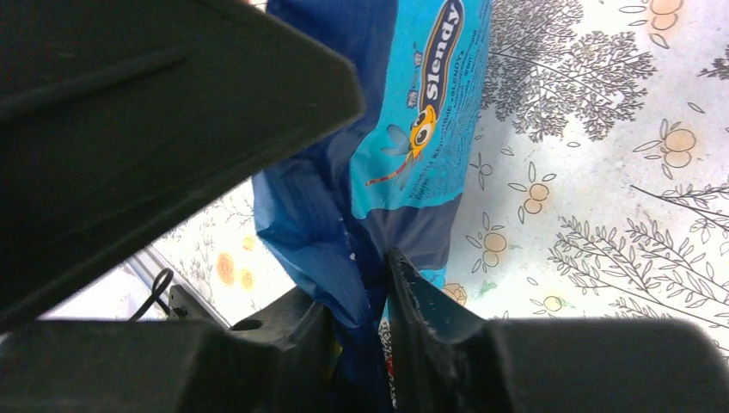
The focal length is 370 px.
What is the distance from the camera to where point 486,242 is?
0.215 m

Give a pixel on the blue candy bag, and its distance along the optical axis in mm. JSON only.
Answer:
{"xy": [413, 128], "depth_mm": 123}

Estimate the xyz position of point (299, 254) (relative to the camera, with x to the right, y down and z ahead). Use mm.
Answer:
(-17, 11, 93)

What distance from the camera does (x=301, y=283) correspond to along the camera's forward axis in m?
0.094

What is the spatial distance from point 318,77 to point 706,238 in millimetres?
176

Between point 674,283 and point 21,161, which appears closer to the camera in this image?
point 21,161

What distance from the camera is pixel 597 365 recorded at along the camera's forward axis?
0.102ft

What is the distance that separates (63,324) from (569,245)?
201mm

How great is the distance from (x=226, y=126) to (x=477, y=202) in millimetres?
178

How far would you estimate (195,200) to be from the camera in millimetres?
61

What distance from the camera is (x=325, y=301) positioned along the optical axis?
9.2 cm

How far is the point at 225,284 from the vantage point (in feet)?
1.314

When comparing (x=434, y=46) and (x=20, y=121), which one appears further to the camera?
(x=434, y=46)

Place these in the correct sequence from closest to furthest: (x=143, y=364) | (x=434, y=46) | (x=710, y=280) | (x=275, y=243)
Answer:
(x=143, y=364) < (x=275, y=243) < (x=434, y=46) < (x=710, y=280)

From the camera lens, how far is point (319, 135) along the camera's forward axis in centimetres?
7.3

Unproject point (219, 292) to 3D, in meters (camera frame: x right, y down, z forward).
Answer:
(-0.165, 0.090, 0.411)

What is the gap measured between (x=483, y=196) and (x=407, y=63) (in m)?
0.125

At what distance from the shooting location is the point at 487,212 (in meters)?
0.213
